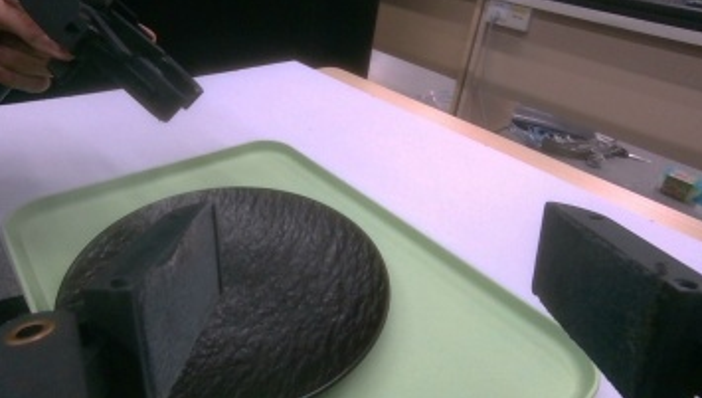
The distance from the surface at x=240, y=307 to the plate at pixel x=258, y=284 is two centimetres.
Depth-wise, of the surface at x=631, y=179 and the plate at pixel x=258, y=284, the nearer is the plate at pixel x=258, y=284.
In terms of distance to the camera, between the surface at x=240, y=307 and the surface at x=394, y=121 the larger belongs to the surface at x=394, y=121.
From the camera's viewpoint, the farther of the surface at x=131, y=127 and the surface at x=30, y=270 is the surface at x=131, y=127.
